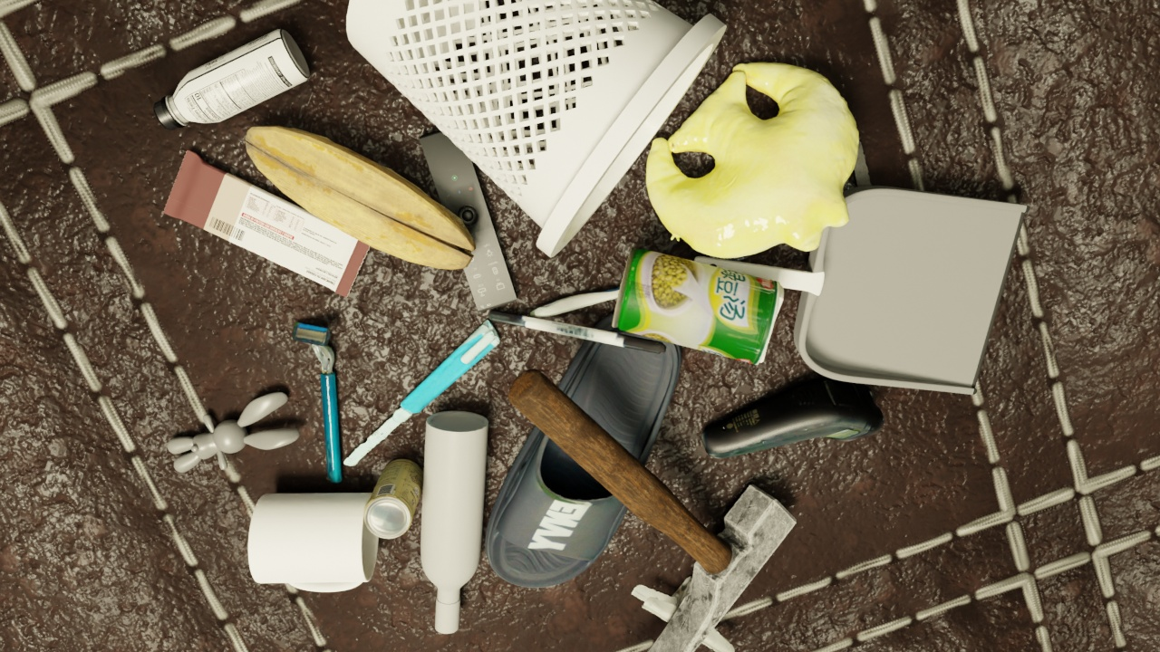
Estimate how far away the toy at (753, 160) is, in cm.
64.3
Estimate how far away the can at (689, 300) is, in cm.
64.7
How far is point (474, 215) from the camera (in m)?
0.671
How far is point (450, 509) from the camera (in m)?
0.693
